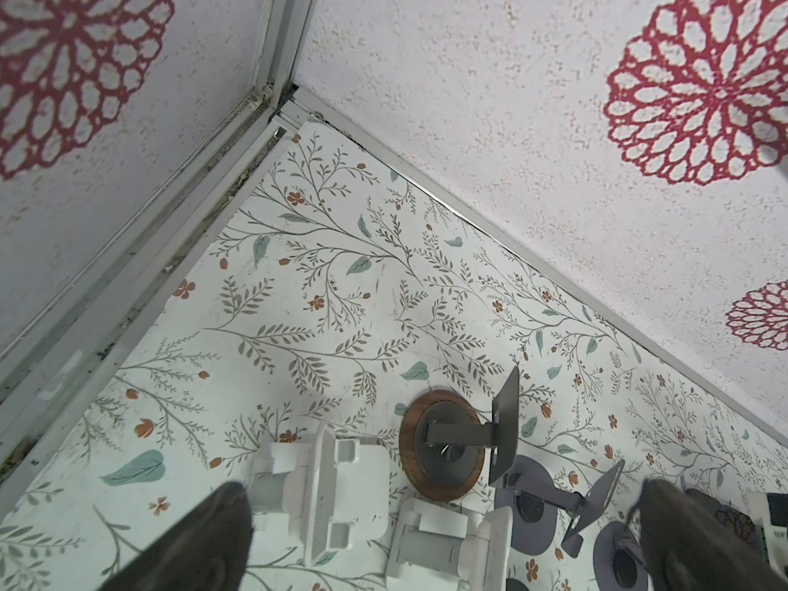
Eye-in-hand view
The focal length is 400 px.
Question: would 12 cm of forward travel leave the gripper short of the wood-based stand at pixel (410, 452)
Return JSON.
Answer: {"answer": true}

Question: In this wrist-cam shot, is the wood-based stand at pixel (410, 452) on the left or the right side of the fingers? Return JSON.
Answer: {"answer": "left"}

